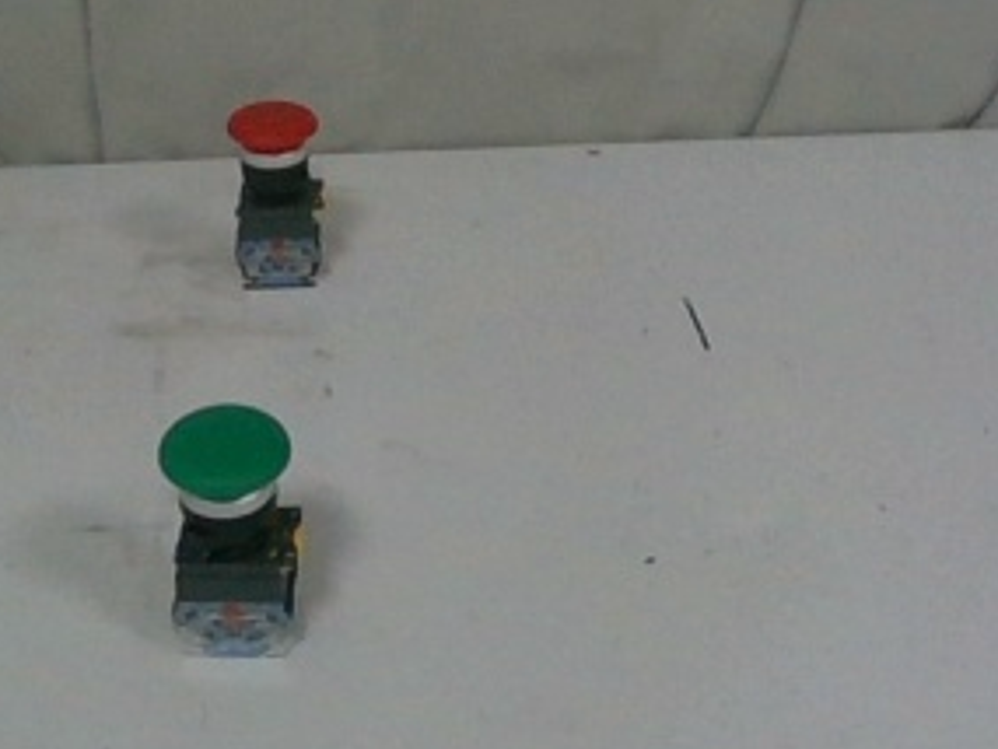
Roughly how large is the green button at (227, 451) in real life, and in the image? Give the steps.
True span ≈ 3.7 cm
Edge pixels: (159, 451), (288, 451)
Span in pixels = 288 - 159 = 129 px
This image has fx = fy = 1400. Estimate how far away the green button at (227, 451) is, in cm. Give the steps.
Distance = focal length * true span / span in pixels = 1400 * 3.7 / 129 = 40.2 cm
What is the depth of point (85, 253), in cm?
63.7
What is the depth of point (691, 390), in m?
0.541
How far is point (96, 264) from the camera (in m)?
0.631
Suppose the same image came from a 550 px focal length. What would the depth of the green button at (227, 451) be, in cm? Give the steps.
Distance = focal length * true span / span in pixels = 550 * 3.7 / 129 = 15.8 cm
